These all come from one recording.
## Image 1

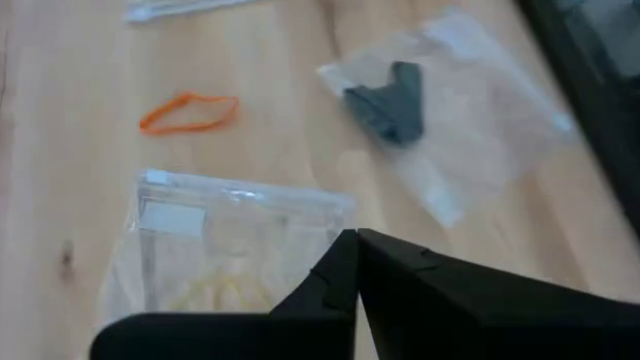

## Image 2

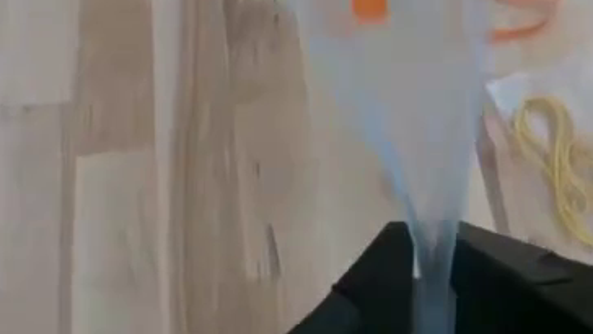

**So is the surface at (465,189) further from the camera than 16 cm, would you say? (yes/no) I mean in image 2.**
yes

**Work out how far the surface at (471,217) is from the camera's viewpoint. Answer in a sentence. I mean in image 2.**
By my estimate, the surface at (471,217) is 27.7 cm from the camera.

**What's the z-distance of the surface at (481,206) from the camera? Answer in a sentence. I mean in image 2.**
The distance between the lens and the surface at (481,206) is 27.9 cm.

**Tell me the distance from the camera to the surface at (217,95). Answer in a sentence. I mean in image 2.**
Relative to the camera, the surface at (217,95) sits at a depth of 31.4 cm.

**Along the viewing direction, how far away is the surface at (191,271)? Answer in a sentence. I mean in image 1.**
By my estimate, the surface at (191,271) is 23.1 cm from the camera.

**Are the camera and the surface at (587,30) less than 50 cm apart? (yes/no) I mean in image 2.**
yes

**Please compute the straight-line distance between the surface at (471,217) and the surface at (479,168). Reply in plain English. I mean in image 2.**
Straight-line distance, the surface at (471,217) to the surface at (479,168): 2.9 cm.

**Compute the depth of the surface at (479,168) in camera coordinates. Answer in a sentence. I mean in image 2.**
The z-distance from the camera to the surface at (479,168) is 28.5 cm.

